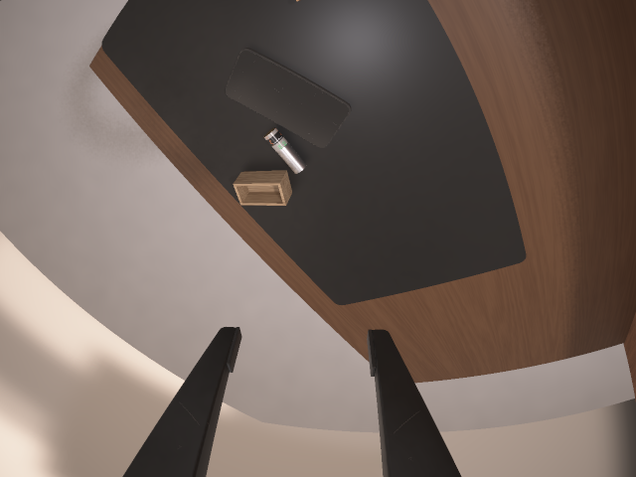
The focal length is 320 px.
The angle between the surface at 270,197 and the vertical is 1 deg.
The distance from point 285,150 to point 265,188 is 9 centimeters.
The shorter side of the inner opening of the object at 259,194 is 3 centimeters.
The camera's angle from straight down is 47 deg.
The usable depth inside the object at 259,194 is 3 centimeters.
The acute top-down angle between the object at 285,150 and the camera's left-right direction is 53 deg.
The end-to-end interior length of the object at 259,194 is 7 centimeters.
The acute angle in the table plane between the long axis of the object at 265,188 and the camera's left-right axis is 9 deg.
